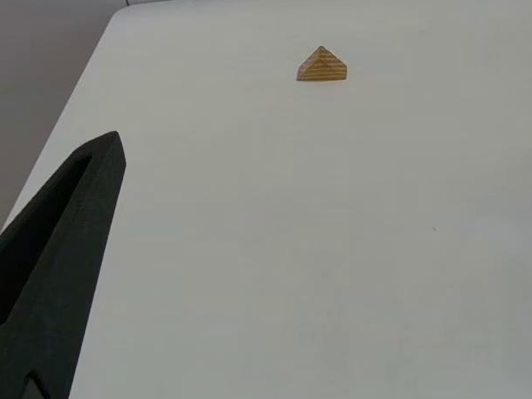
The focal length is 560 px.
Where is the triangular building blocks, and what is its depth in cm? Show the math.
Pixel: (322, 64)
Edges: (302, 63), (344, 63)
Size in pixels = 344 - 302 = 42 px
True size ≈ 4.1 cm
Depth = focal length * true size / size in pixels = 560 * 4.1 / 42 = 54.7 cm
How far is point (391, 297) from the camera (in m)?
0.35
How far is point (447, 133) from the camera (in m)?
0.46
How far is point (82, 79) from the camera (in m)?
0.58
